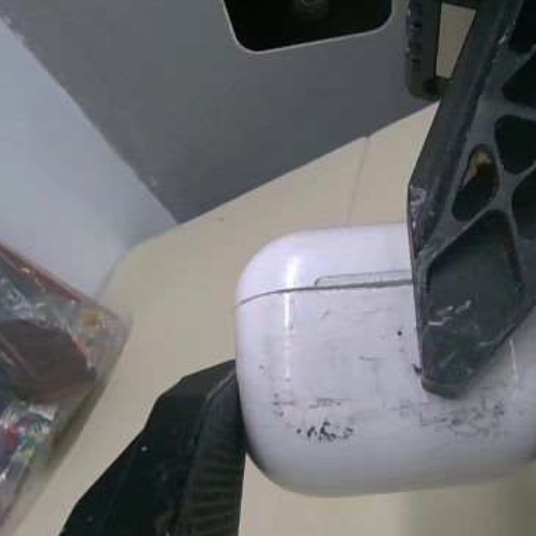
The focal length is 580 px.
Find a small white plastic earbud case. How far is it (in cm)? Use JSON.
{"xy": [343, 422], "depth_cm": 8.7}
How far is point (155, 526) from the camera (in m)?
0.06
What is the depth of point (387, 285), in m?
0.09
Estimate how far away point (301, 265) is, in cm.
9.4
